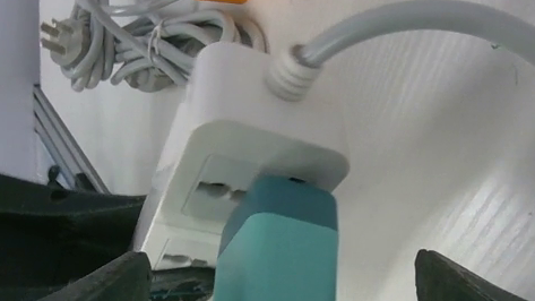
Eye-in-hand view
Prompt: If this picture were rotated 90 degrees clockwise, which of the teal plug or the white power strip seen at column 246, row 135 would be further left?
Options: the white power strip | the teal plug
Response: the teal plug

Prompt: Reading the image line by line, starting at the top like a page of text, which of the teal plug or the white power strip comes later?
Options: the white power strip | the teal plug
Response: the teal plug

